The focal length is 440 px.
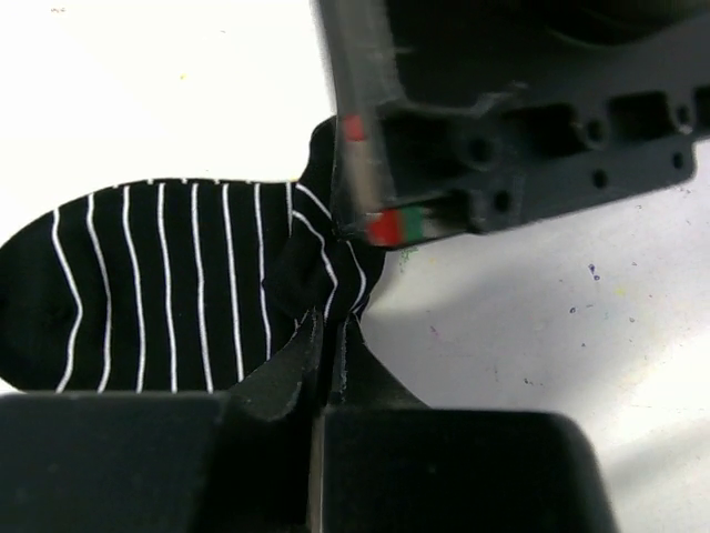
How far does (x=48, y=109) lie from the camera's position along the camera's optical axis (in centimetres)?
16.5

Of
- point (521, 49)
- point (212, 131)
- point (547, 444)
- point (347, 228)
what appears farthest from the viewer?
point (212, 131)

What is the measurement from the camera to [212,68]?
16.5cm

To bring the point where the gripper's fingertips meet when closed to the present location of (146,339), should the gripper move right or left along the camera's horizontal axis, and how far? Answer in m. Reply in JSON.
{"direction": "left", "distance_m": 0.069}

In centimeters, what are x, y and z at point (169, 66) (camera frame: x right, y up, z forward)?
(-7.1, 7.8, 16.5)

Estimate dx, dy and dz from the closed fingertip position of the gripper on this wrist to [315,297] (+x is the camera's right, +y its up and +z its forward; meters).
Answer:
(-0.007, 0.008, 0.000)

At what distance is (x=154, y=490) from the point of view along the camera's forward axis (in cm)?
2.9

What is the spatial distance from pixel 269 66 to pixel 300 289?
86mm

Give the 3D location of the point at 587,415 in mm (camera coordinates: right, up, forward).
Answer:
(86, -54, 158)

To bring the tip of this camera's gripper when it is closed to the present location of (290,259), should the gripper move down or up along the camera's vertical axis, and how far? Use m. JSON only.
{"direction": "up", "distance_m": 0.021}

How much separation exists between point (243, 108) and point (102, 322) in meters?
0.10

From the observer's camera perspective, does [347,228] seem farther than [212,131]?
No

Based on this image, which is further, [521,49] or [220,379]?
[220,379]

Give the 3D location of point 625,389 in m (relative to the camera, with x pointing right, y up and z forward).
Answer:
(0.100, -0.044, 0.158)

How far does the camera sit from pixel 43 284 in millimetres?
156

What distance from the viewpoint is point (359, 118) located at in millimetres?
60

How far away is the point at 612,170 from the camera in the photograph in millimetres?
68

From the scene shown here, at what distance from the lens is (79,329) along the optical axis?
15.6 cm

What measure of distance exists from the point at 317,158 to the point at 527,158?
98 mm

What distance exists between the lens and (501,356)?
15.9 cm

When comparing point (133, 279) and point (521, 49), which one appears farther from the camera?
point (133, 279)

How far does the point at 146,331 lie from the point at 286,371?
0.299 feet

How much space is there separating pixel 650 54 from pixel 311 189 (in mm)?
106

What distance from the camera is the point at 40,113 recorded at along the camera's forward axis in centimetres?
16.5

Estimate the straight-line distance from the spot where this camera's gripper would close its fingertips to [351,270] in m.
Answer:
0.02

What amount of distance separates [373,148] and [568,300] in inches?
5.07

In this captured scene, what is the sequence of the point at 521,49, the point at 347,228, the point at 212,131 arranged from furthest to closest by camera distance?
the point at 212,131
the point at 347,228
the point at 521,49
